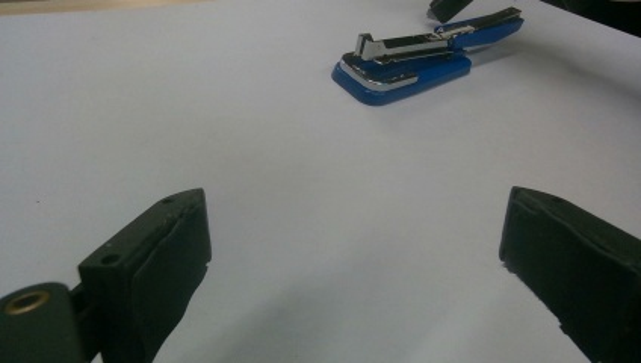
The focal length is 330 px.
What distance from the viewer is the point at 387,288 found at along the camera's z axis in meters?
0.150

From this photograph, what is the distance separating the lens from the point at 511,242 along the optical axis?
0.088 meters

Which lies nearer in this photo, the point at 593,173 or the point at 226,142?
the point at 226,142

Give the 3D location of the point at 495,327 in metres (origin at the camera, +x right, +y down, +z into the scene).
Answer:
(0.077, 0.064, 0.144)

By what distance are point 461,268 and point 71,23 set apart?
1.166 ft

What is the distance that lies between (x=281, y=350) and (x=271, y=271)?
0.111 feet

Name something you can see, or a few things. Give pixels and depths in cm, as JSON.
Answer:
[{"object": "stapler", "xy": [422, 58], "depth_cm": 27.7}]

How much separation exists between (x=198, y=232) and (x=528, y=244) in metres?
0.084

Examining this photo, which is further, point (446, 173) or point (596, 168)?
point (596, 168)

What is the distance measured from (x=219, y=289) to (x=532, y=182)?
203 mm

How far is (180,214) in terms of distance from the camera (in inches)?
3.05

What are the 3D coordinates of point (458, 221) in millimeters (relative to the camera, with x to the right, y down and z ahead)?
(77, 22, 183)

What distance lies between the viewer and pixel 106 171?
0.577ft

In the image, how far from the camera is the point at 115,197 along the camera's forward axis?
0.543ft

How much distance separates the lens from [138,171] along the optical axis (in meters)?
0.178

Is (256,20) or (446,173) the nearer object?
(446,173)

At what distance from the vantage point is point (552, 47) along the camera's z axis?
1.258ft

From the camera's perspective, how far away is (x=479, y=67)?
12.72 inches
